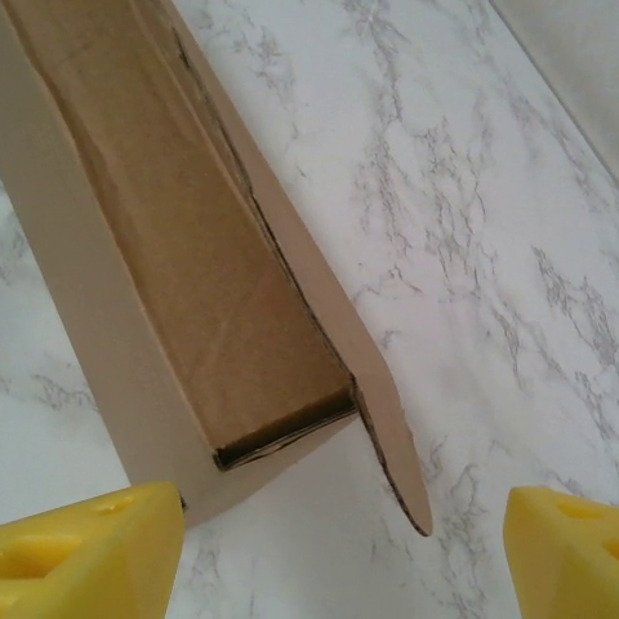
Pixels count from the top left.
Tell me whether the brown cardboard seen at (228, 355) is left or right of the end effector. left
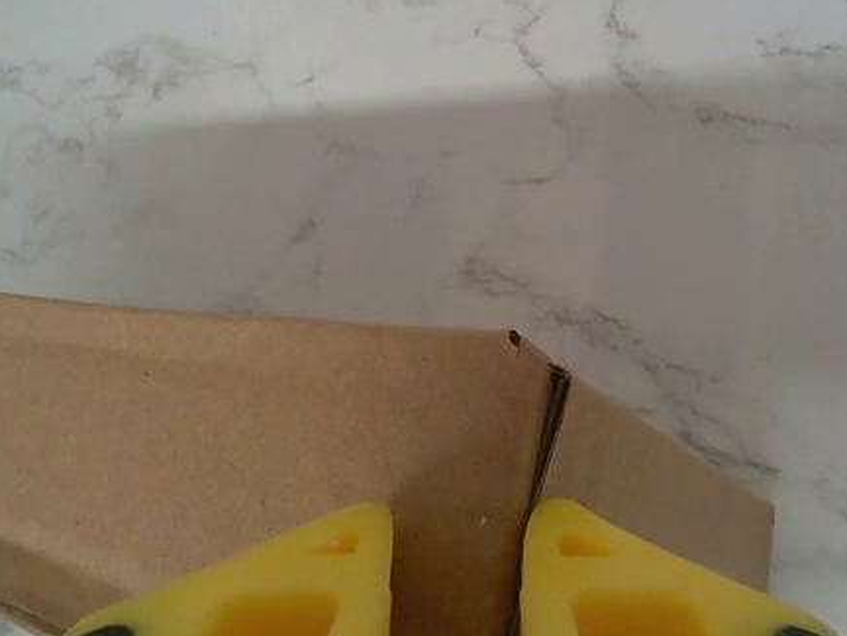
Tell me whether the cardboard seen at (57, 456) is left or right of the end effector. left
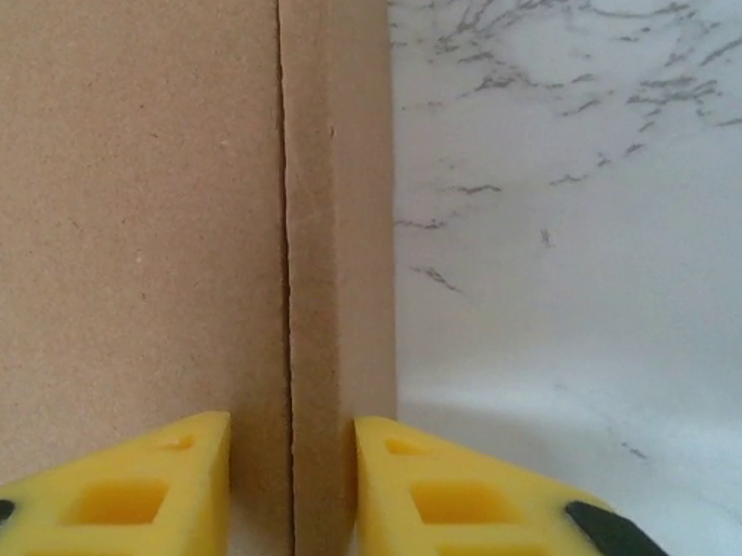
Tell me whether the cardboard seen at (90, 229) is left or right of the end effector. left
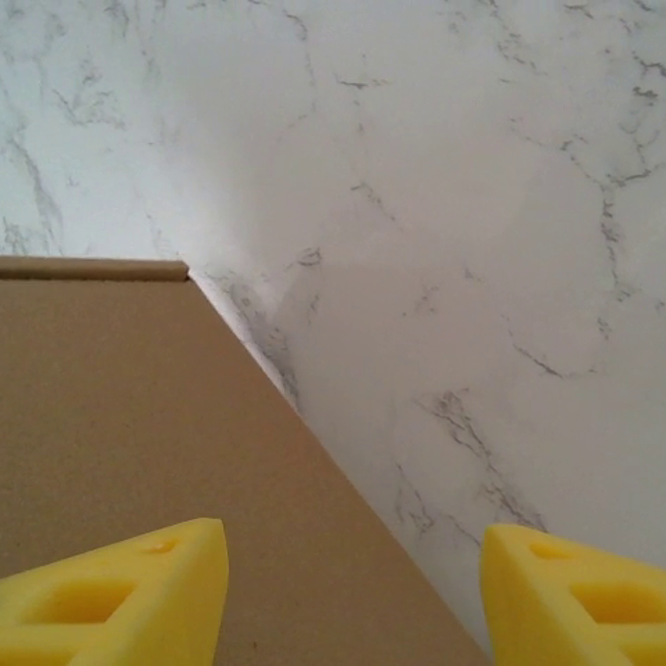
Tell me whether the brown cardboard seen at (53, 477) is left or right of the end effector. left
